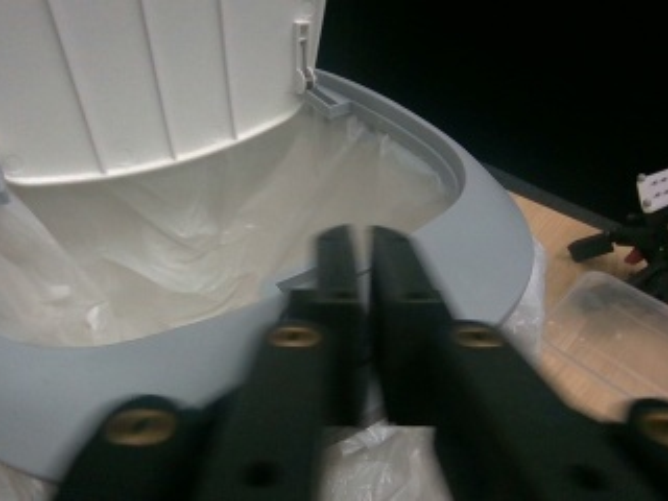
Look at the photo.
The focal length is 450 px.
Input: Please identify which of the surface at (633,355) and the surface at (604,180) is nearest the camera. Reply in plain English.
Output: Of the two, the surface at (633,355) and the surface at (604,180), the one nearest the camera is the surface at (633,355).
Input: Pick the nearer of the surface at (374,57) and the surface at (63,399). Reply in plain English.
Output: In the comparison between the surface at (374,57) and the surface at (63,399), the closer to the camera is the surface at (63,399).
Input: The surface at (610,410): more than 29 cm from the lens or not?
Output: yep
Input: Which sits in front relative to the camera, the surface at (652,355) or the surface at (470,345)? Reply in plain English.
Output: Between the surface at (652,355) and the surface at (470,345), the one that comes first in depth is the surface at (470,345).
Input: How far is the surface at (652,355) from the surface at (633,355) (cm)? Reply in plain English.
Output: Taking depth into account, the surface at (652,355) and the surface at (633,355) are 1.4 cm apart.
